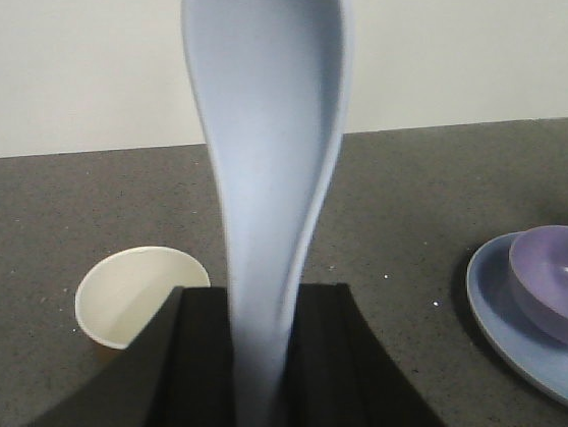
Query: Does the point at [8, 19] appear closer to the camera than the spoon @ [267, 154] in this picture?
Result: no
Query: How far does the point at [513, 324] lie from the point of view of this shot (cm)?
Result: 49.0 cm
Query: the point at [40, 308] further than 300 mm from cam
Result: yes
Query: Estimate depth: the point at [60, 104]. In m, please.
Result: 0.629 m
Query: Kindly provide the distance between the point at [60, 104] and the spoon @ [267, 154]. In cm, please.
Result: 60.3 cm
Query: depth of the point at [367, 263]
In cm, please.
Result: 55.3 cm
